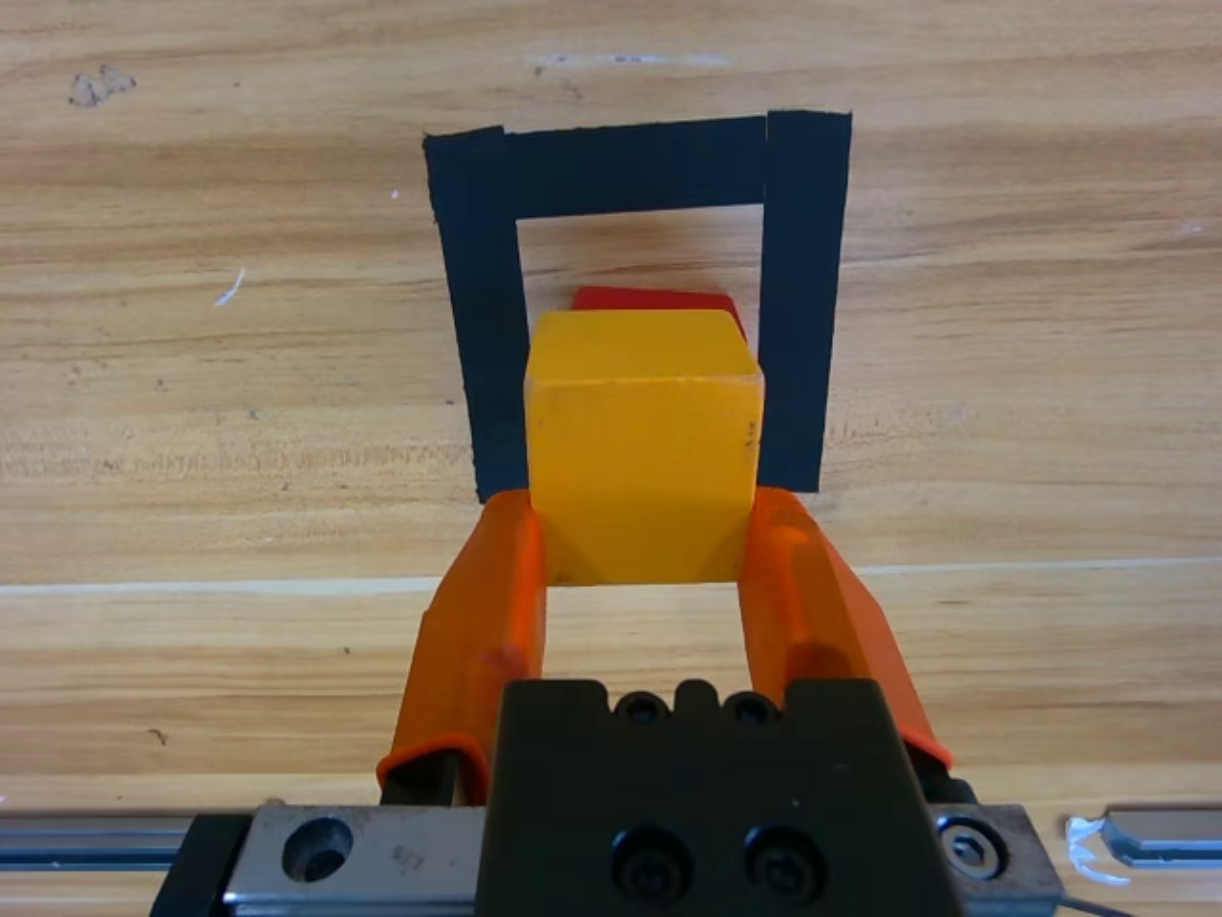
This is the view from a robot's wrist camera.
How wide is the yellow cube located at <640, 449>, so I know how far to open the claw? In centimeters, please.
3.9 cm
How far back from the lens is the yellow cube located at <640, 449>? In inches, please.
5.1 in
